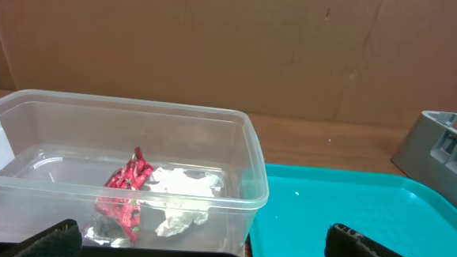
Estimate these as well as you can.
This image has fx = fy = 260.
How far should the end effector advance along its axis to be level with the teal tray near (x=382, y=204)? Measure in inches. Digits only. 8.9
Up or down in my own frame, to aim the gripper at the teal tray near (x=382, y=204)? down
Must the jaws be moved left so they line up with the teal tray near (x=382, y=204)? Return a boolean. False
